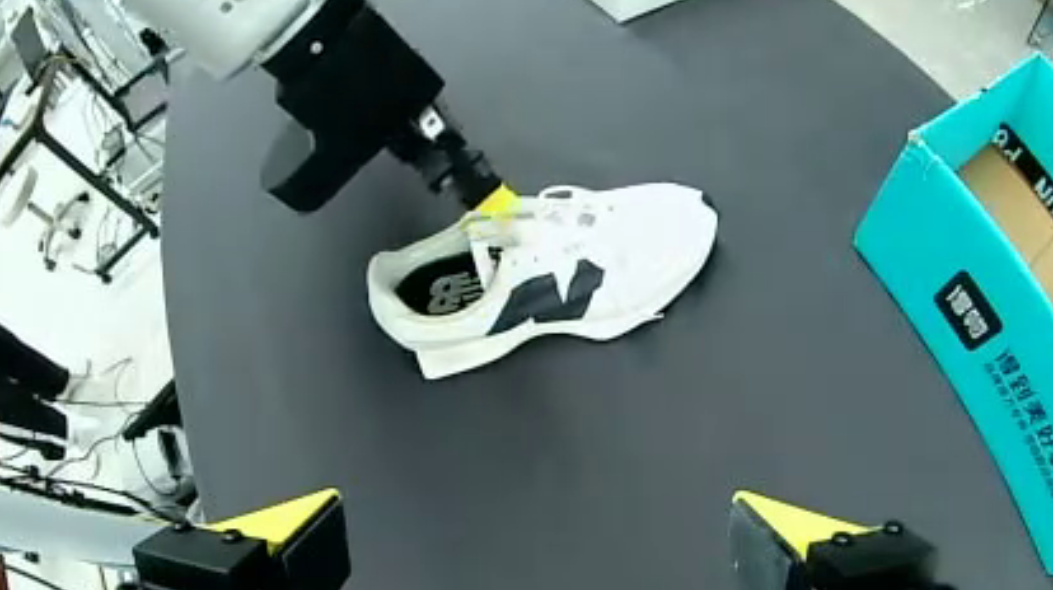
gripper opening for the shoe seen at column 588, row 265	113 mm
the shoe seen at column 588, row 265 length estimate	281 mm
